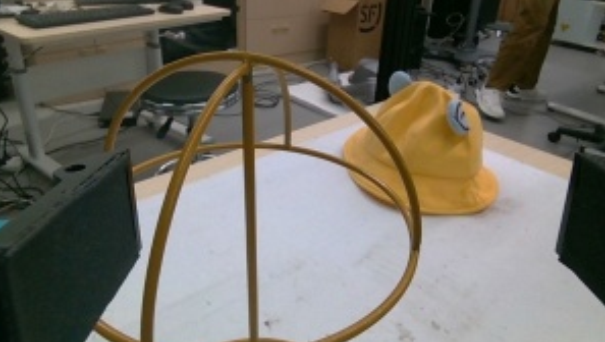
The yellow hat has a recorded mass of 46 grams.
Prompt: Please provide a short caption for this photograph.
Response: Wire frame and yellow hat

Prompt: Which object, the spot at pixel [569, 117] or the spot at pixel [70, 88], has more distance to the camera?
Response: The spot at pixel [569, 117]

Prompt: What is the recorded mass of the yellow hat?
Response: 46 grams

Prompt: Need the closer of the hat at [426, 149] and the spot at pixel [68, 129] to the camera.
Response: The hat at [426, 149]

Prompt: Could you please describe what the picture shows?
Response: A rounded frame of gold-coloured rods stands in front of a yellow hat on a white tabletop, with desks, a stool and part of a person in the background.

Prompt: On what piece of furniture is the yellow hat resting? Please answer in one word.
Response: Table

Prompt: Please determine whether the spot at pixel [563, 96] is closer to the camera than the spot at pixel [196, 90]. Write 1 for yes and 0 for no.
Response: 0

